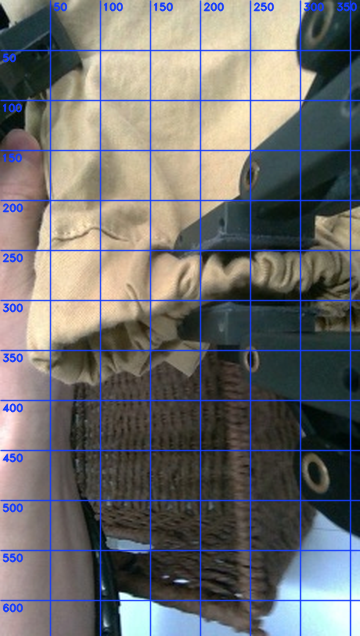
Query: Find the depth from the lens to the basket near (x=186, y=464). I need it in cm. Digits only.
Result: 30
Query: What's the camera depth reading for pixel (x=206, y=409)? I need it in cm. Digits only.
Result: 29
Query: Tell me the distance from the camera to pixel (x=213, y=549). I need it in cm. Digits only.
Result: 20
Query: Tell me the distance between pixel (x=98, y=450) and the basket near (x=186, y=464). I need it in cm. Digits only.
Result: 12
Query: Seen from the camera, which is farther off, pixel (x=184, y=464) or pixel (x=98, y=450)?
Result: pixel (x=98, y=450)
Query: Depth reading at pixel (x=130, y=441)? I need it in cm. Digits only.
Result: 34
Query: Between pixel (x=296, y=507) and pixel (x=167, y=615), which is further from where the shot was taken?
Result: pixel (x=167, y=615)
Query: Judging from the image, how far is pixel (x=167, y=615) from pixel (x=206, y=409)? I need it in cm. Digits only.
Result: 19
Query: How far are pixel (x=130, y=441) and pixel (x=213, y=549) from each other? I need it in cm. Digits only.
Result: 16
